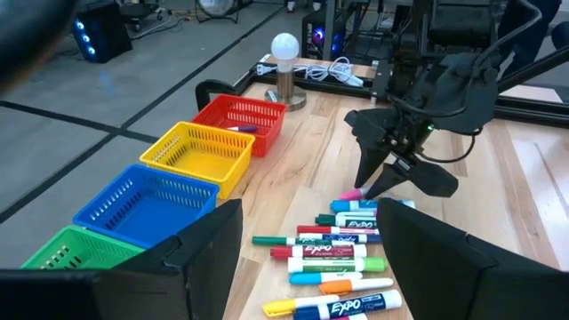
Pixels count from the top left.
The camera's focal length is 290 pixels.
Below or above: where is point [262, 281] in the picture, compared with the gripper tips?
Below
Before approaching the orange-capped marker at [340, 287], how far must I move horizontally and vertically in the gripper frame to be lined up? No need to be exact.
Right by 53mm, then down by 196mm
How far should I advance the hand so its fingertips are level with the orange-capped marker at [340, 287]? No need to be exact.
169mm
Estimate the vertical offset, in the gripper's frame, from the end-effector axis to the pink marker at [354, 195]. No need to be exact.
Down by 142mm
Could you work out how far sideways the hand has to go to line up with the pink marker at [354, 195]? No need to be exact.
Right by 93mm
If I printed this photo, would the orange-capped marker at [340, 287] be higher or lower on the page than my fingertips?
Lower
